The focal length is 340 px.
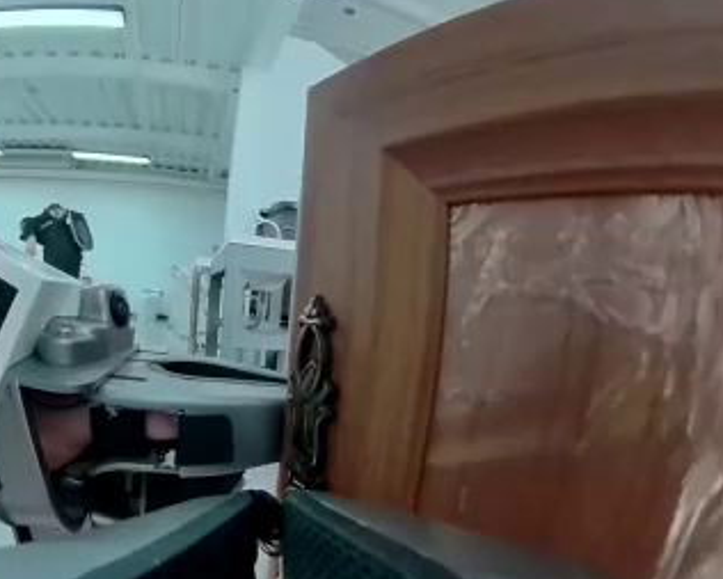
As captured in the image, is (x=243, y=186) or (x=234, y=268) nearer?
(x=234, y=268)

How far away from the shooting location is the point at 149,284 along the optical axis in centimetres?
554.6

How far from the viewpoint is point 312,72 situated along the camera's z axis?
4.08 meters

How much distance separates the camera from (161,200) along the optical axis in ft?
18.18

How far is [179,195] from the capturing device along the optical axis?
568.4 centimetres

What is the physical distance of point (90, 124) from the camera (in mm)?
3991

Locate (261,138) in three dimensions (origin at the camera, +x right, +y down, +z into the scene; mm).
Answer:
(-923, -1512, 3188)

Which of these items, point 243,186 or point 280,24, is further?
point 243,186

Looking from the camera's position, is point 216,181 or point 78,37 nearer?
point 78,37

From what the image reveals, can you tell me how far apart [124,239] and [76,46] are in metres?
3.64

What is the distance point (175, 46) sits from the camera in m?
2.78

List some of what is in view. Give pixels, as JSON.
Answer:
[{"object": "door handle", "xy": [312, 392]}]

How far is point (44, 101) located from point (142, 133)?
155.5 centimetres

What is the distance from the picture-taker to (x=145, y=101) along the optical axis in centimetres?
368.2

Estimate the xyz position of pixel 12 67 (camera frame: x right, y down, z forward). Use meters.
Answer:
(-3.545, -2.586, 2.192)

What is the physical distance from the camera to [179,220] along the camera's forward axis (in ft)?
18.75

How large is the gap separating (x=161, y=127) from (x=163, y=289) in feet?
9.51

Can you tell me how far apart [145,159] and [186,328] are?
3.68m
